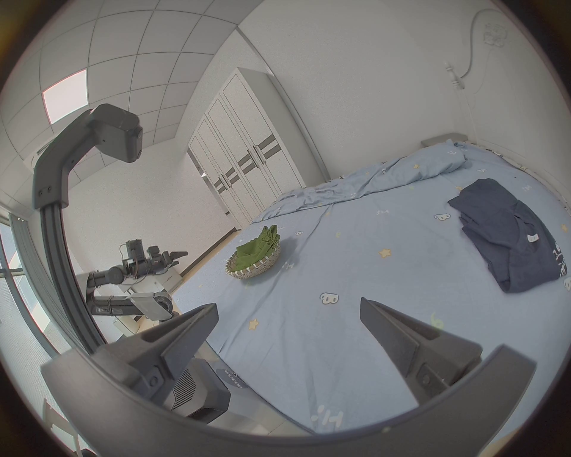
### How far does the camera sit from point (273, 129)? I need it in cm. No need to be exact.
136 centimeters

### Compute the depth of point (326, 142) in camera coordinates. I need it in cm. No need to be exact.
163 centimeters

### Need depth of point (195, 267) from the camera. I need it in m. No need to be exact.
3.05 meters

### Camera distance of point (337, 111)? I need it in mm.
1363 millimeters

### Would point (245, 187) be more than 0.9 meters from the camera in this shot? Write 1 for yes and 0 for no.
1

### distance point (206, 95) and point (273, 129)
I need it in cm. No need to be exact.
187 centimeters

